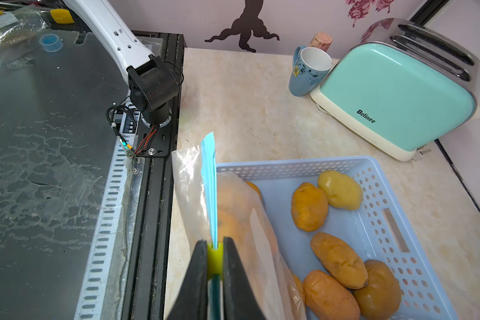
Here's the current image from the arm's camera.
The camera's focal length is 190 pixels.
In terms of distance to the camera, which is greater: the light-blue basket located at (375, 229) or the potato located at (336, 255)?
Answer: Between the light-blue basket located at (375, 229) and the potato located at (336, 255), the greater distance from the camera belongs to the light-blue basket.
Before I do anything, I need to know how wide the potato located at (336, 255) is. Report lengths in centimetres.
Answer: From the image, the width of the potato located at (336, 255) is estimated at 5.2 centimetres.
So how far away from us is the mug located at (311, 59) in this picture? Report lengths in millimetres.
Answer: The distance between the lens and the mug located at (311, 59) is 508 millimetres.
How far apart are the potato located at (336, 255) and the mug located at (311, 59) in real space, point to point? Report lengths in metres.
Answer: A straight line from the potato located at (336, 255) to the mug located at (311, 59) would be 0.425 metres long.
